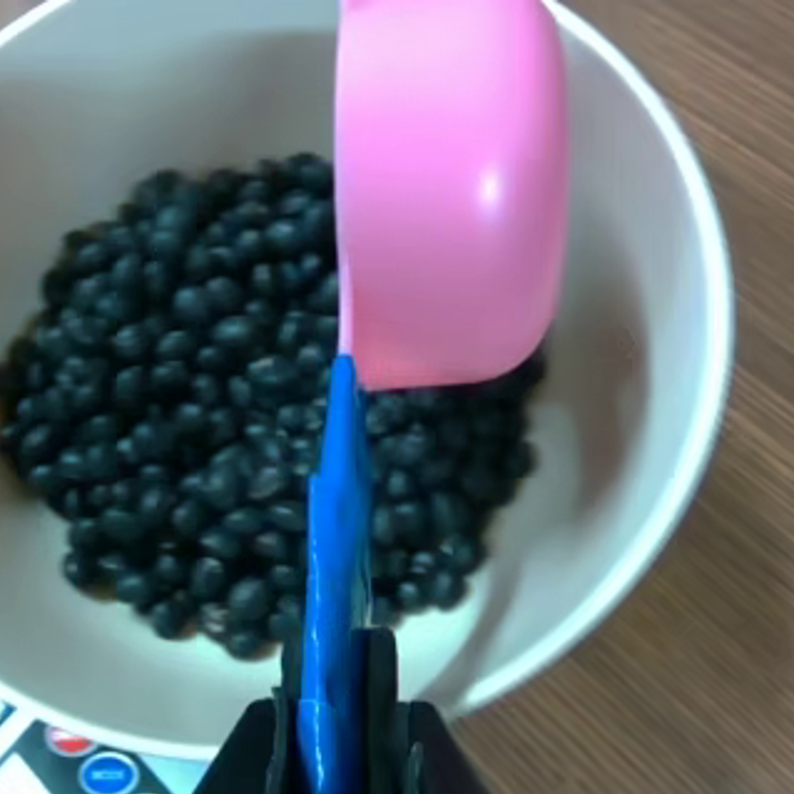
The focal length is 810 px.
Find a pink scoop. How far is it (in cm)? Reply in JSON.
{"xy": [451, 163], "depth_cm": 11.5}
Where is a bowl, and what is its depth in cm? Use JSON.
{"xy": [120, 88], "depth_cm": 19.2}
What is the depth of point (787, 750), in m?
0.209
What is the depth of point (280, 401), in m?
0.194
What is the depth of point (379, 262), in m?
0.120
